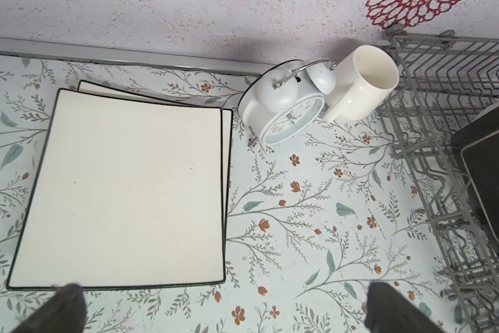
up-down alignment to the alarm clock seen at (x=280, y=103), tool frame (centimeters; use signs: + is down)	3.8
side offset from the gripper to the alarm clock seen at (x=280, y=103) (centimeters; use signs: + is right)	5.0
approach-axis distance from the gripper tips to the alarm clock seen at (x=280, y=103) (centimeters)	24.8
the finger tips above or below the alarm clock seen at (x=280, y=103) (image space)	below
